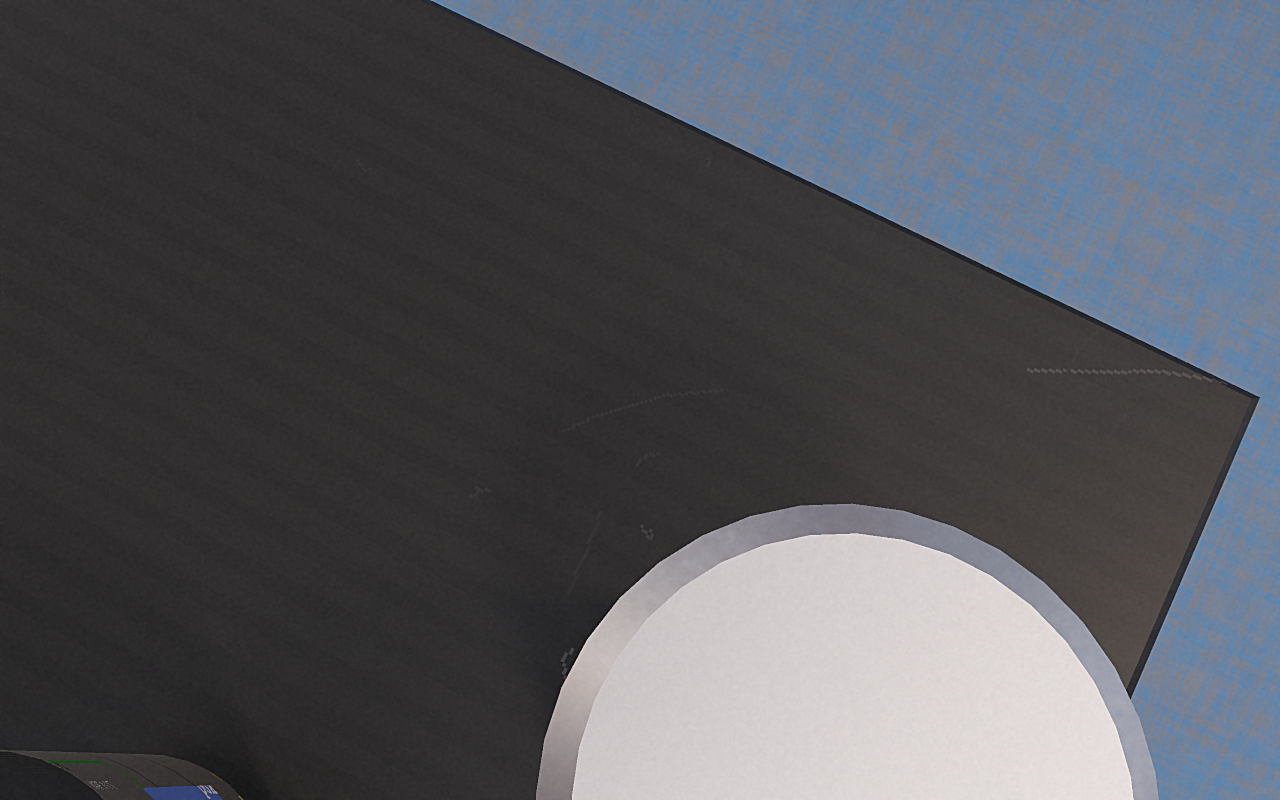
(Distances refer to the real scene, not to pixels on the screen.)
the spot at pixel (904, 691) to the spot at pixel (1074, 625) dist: 2.1 centimeters
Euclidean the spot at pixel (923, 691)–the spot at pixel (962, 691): 0.4 centimeters
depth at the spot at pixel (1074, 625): 15.0 centimeters
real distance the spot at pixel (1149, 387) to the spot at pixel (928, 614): 15.3 centimeters
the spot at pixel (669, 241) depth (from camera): 28.9 centimeters
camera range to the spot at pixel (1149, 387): 28.1 centimeters
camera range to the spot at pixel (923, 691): 14.6 centimeters
